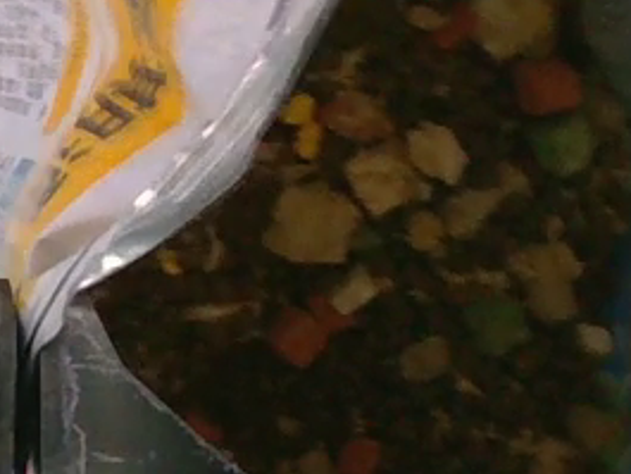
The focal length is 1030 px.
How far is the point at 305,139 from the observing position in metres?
0.278

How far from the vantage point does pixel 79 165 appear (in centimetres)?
13.1

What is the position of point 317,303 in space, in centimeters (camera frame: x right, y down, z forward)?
(-0.1, 1.8, 29.5)

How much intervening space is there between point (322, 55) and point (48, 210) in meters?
0.154

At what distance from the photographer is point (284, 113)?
10.85 inches

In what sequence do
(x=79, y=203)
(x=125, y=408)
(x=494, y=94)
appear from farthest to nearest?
(x=494, y=94), (x=79, y=203), (x=125, y=408)

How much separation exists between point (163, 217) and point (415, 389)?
7.67 inches

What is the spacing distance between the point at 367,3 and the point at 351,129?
0.033 meters

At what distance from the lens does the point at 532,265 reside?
0.302 m

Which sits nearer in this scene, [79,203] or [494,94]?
[79,203]

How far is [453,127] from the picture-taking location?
0.290m

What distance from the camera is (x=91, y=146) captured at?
0.434 ft

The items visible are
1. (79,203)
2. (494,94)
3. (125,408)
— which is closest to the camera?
(125,408)

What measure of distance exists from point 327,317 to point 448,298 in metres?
0.033

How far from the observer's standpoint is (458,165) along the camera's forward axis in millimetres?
287

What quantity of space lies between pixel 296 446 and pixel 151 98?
19.6 cm

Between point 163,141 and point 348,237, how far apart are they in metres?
0.165

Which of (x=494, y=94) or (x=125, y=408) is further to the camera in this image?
(x=494, y=94)

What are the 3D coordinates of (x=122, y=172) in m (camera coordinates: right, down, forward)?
(-0.024, -0.008, 0.124)

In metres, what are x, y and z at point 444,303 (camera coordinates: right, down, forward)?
(0.033, 0.018, 0.300)

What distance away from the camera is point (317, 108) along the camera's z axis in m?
0.277

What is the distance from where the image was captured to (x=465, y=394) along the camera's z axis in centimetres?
30.6
